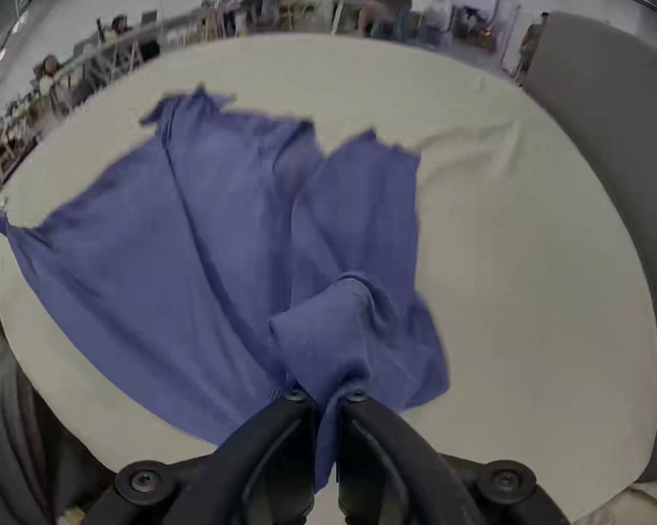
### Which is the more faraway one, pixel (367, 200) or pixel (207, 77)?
Pixel (207, 77).

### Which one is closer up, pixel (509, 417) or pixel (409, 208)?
Pixel (509, 417).

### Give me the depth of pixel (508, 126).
0.399 m.

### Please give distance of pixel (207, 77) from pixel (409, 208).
0.629 m.

